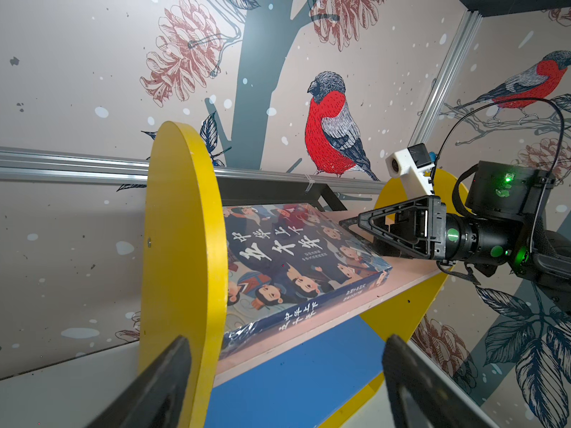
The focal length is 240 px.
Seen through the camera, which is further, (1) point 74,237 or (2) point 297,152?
(2) point 297,152

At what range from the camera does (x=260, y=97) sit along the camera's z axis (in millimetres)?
513

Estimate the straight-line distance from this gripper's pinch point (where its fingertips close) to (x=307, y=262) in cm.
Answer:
16.9

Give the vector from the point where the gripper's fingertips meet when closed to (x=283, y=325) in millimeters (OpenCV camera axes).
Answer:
(-1, 40, 111)

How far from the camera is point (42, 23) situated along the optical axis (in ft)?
1.014

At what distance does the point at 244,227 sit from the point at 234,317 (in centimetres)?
12.0

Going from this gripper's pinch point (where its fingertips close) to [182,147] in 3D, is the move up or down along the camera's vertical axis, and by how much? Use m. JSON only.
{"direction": "up", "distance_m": 0.091}

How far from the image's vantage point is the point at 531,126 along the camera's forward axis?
1.993 feet

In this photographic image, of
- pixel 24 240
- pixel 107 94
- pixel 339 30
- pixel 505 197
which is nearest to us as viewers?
pixel 505 197

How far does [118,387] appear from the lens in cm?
49.7

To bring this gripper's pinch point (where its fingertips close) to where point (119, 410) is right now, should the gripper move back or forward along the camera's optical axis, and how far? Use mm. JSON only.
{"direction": "back", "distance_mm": 33}

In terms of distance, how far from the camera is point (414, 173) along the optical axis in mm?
321

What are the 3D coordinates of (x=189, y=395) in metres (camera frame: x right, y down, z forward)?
(-0.062, 0.110, 0.159)

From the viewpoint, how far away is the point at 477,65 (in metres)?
0.700

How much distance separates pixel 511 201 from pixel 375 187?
0.538 m

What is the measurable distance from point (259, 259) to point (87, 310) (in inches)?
19.39

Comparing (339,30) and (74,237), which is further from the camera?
(339,30)

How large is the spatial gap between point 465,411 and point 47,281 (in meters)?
0.623

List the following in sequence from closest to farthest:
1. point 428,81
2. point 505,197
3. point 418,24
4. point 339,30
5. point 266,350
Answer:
point 266,350, point 505,197, point 339,30, point 418,24, point 428,81

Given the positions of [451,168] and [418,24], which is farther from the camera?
[451,168]

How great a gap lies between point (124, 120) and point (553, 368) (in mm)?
1082

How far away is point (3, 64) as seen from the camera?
30.5cm

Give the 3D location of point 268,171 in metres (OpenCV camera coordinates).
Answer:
(-0.043, -0.101, 0.605)

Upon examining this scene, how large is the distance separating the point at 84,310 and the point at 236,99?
51.8 cm

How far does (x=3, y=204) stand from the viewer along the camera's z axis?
0.365 meters

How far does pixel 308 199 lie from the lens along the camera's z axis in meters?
0.650

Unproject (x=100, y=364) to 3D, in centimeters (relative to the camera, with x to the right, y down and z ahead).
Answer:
(-39.6, 30.1, 52.3)
